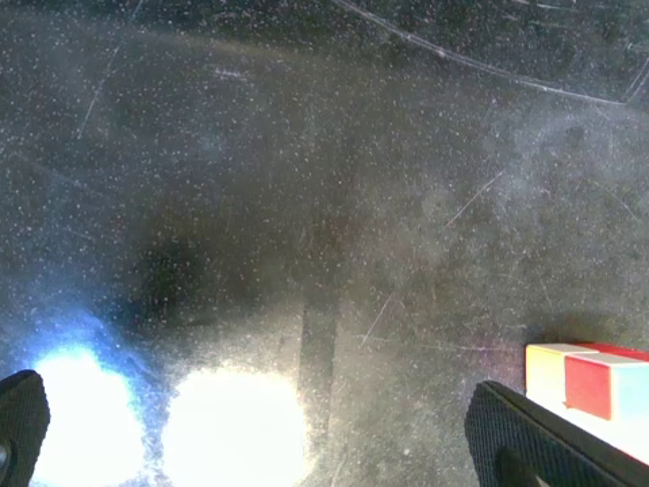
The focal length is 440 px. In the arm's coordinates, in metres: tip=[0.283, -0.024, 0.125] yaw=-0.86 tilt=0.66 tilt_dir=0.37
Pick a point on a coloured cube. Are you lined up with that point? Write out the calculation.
Coloured cube: at (610, 386)
Spot straight below the gripper: (218, 313)
Error right in the image ≈ 0.171 m
Error up in the image ≈ -0.031 m
Image right, in the arm's axes = (cos(yaw), sin(yaw)) = (cos(-0.86), sin(-0.86)) = (0.652, -0.758)
Image up, in the arm's axes = (-sin(yaw), cos(yaw)) = (0.758, 0.652)
Move = error right × image right + error up × image up = 0.171 × (0.652, -0.758) + (-0.031) × (0.758, 0.652) = (0.088, -0.150) m
Target = tip + move = (0.283, -0.024) + (0.088, -0.150) = (0.371, -0.174) m
Length of the move = √(0.088² + (-0.150)²) = 0.174 m
Lined up (within 0.02 m)? 0.174 ≥ 0.02, so no
